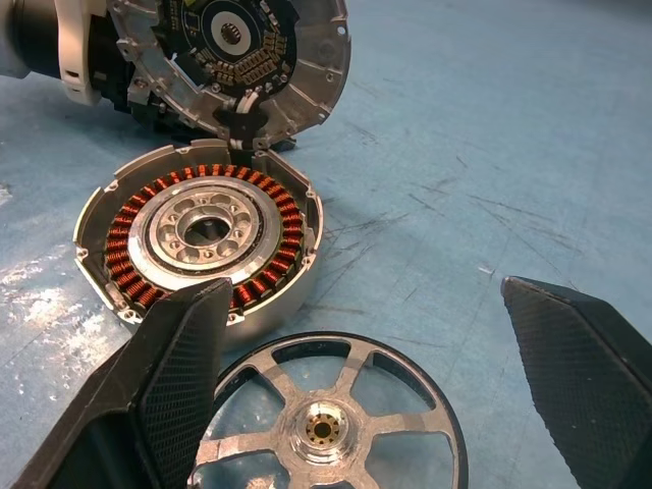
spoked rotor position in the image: (331, 422)
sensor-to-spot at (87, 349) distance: 157 mm
